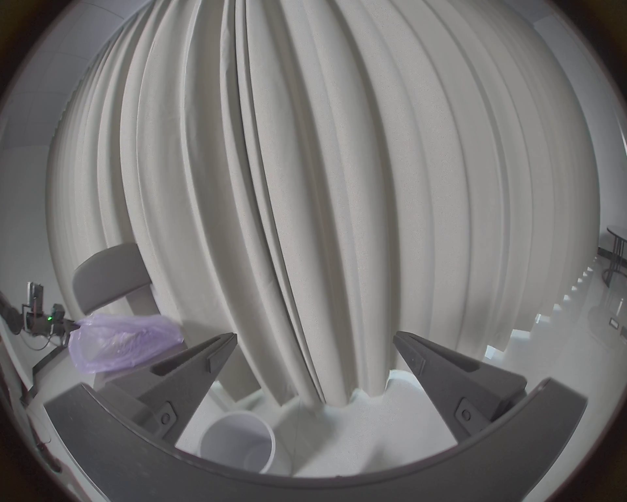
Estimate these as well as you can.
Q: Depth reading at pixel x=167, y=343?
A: Approximately 36.5 centimetres.
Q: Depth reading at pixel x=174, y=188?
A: Approximately 41.1 centimetres.
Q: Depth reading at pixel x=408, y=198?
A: Approximately 39.8 centimetres.
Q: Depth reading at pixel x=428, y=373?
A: Approximately 5.9 centimetres.
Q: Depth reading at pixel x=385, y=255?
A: Approximately 39.0 centimetres.
